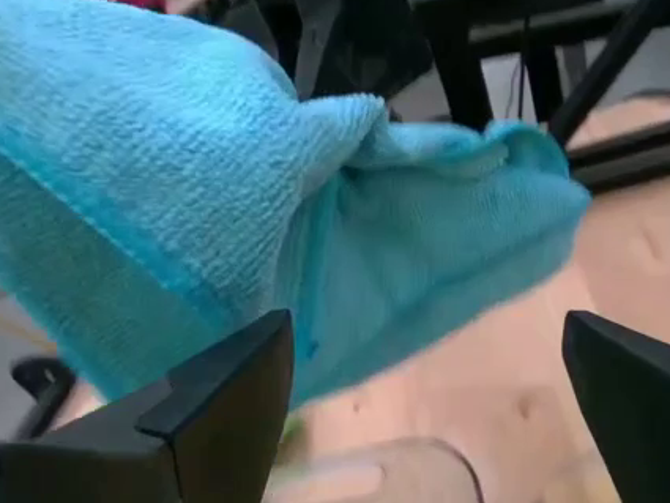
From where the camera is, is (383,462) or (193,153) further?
(383,462)

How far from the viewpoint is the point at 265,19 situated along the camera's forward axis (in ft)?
0.73

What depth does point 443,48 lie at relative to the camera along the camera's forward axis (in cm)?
84.5

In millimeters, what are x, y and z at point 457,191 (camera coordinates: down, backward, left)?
(-20, -170, -42)

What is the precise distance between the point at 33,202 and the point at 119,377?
45mm

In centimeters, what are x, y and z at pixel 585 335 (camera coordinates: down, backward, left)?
(1.7, -9.6, -5.0)

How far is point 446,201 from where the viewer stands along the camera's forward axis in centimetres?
16.9

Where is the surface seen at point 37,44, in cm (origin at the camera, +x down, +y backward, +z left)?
(-4.5, -11.8, 6.5)

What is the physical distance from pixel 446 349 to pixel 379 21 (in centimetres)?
29.5

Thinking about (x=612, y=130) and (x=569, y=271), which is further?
(x=612, y=130)

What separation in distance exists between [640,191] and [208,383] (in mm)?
503

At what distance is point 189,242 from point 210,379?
0.04m

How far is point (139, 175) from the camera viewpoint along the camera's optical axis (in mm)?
111

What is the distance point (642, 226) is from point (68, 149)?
0.46 meters

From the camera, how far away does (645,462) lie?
7.7cm

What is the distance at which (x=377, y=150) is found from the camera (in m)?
0.14

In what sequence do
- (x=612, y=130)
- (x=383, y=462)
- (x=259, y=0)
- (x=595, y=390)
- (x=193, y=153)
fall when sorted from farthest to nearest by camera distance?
(x=612, y=130)
(x=383, y=462)
(x=259, y=0)
(x=193, y=153)
(x=595, y=390)

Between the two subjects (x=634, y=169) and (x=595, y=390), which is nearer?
(x=595, y=390)

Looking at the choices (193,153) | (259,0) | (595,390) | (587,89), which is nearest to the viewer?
(595,390)

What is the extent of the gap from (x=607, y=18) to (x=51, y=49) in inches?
30.28

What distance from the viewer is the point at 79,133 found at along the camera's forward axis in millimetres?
112

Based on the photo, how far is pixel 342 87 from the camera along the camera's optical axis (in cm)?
19.3

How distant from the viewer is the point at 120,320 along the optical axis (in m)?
0.12
